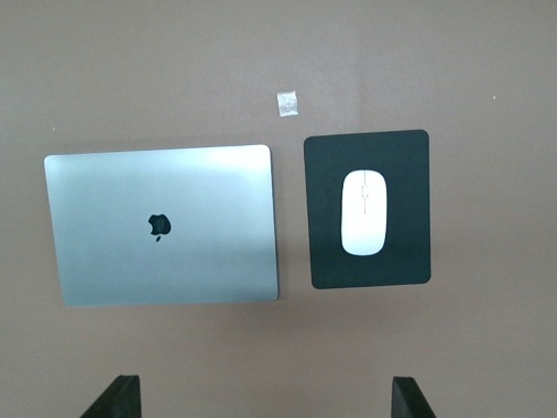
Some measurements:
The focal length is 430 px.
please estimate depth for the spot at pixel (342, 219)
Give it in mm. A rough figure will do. 571
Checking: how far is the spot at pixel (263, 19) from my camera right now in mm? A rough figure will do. 546
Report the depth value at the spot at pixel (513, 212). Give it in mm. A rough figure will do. 555
